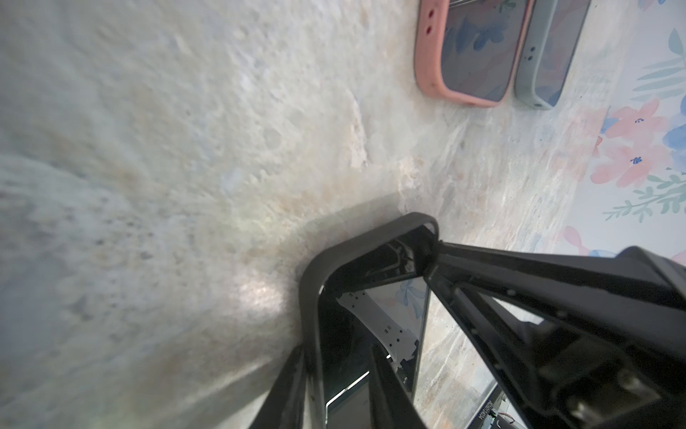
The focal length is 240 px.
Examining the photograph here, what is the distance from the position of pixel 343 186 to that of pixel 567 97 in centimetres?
29.7

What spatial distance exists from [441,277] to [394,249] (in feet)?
0.10

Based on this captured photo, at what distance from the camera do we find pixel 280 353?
90mm

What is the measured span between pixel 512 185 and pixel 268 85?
22.2cm

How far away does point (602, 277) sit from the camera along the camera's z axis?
0.307ft

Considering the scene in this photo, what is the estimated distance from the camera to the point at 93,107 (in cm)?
4.5

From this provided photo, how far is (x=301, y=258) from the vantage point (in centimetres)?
8.4

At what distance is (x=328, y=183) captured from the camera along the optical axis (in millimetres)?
83

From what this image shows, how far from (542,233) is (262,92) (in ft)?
1.40

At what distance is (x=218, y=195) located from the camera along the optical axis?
0.06m

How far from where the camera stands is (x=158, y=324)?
61 mm

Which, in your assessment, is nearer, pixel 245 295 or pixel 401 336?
pixel 245 295

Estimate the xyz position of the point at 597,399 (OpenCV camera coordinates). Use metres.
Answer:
(0.091, 0.059, 0.084)

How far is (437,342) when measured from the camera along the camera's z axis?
0.19 metres

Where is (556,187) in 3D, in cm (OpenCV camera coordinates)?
(29.6, -4.1, 32.2)

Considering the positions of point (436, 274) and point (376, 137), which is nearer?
point (376, 137)

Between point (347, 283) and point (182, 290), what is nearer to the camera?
point (182, 290)

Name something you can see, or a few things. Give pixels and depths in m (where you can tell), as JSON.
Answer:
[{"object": "salmon-pink cased phone", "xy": [429, 48], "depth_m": 0.087}, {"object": "glossy black phone", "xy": [382, 319]}, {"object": "pale grey cased phone", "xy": [525, 74], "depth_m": 0.150}]
